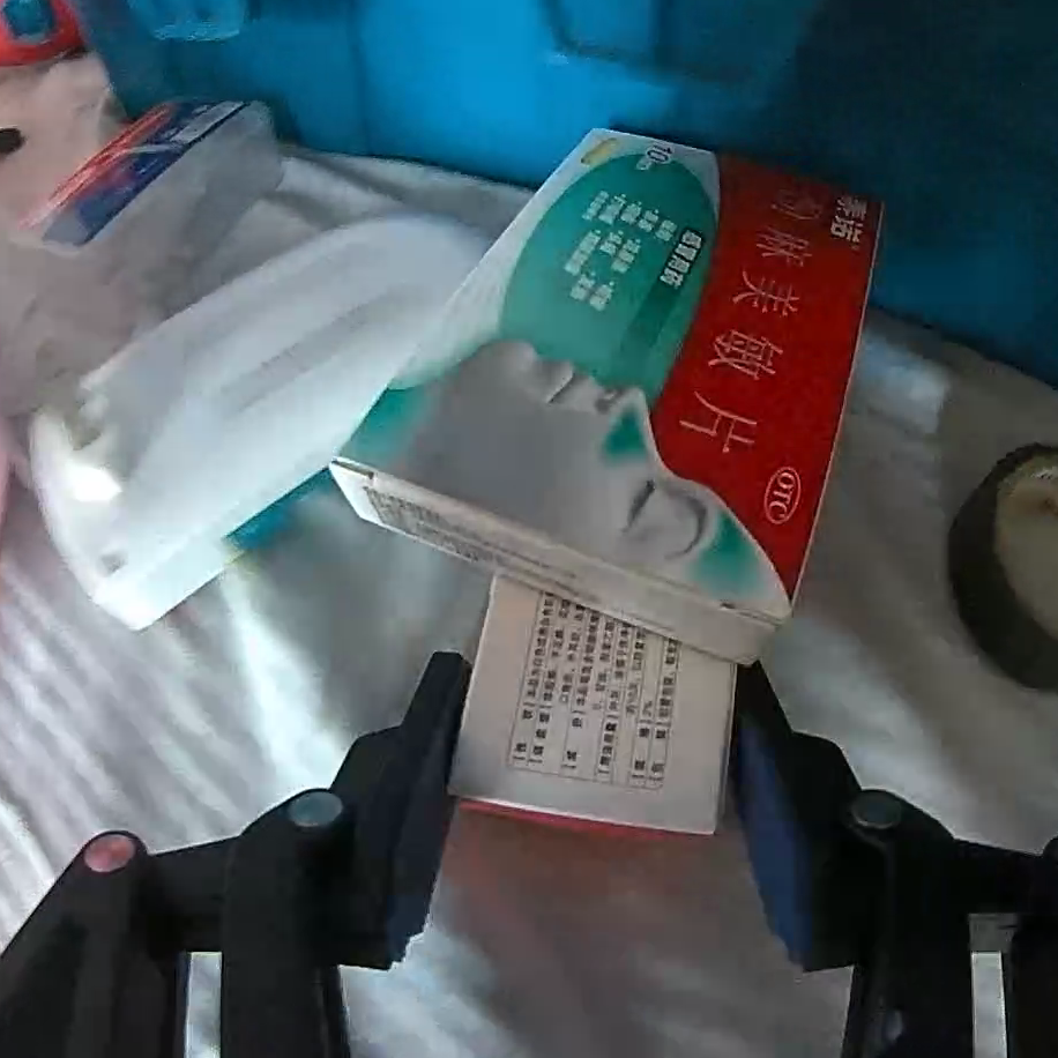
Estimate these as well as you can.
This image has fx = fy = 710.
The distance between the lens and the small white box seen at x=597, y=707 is ten centimetres.
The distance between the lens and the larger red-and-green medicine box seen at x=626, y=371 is eleven centimetres.
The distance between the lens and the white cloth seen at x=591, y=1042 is nine centimetres.
